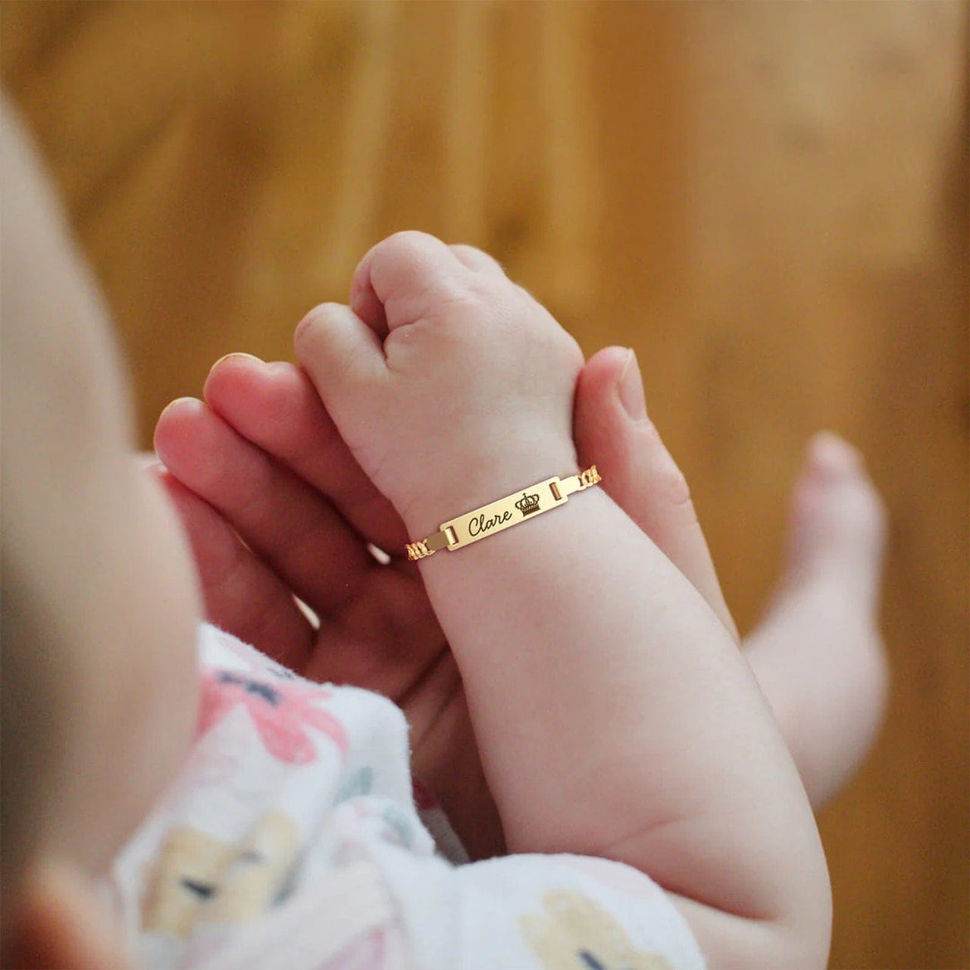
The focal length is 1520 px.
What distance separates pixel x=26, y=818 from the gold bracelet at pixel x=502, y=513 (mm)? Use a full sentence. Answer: In the real scene, pixel x=26, y=818 and the gold bracelet at pixel x=502, y=513 are separated by 118 mm, point to point.
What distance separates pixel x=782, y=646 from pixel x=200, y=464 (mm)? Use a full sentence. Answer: In the real scene, pixel x=782, y=646 and pixel x=200, y=464 are separated by 169 mm, point to point.
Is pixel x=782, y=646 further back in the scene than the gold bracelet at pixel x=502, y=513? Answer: Yes.
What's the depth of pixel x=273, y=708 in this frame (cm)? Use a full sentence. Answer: In this image, the depth of pixel x=273, y=708 is roughly 25.9 cm.
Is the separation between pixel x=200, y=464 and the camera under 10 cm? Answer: No.
